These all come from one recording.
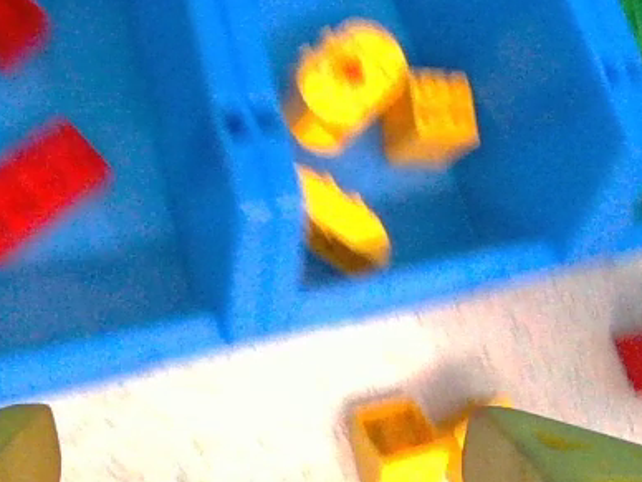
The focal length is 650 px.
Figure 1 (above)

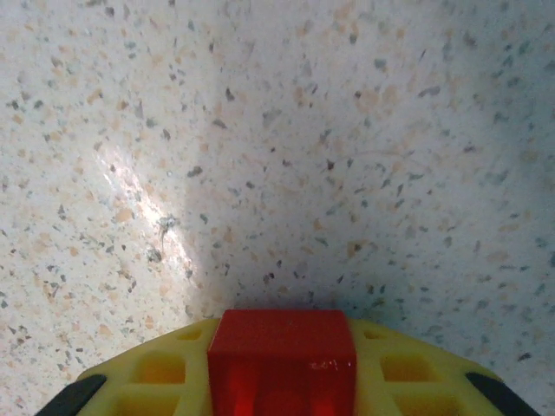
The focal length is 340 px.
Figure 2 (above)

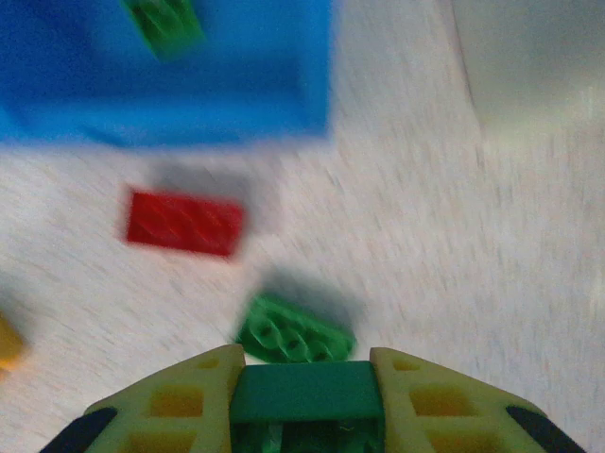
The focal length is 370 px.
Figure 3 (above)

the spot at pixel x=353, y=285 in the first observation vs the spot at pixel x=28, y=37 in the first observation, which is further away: spot at pixel x=28, y=37 in the first observation
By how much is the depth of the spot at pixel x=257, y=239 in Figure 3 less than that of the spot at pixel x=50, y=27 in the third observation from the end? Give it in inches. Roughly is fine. 3
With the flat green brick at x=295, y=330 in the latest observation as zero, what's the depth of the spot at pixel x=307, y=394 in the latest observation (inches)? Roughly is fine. -5
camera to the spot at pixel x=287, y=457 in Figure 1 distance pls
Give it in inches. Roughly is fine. 12
